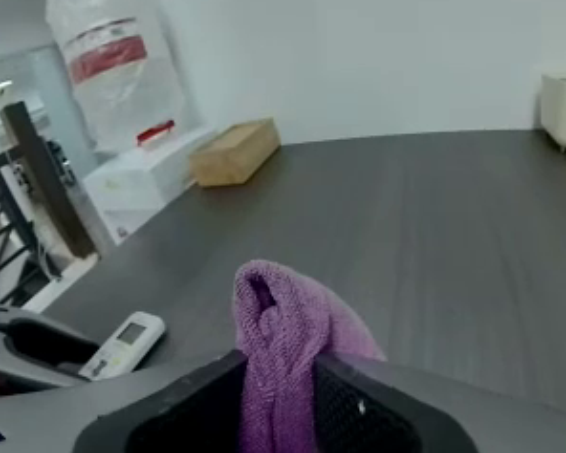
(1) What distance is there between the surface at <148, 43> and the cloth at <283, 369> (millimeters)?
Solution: Roughly 734 mm in a straight line.
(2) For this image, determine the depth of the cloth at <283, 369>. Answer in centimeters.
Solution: 10.1 cm from the camera.
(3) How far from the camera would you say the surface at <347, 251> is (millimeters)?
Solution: 333 mm from the camera.
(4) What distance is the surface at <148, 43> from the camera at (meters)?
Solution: I'd say 0.560 m.
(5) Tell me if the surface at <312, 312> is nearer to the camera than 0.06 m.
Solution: No
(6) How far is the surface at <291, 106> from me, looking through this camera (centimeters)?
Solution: I'd say 68.3 cm.
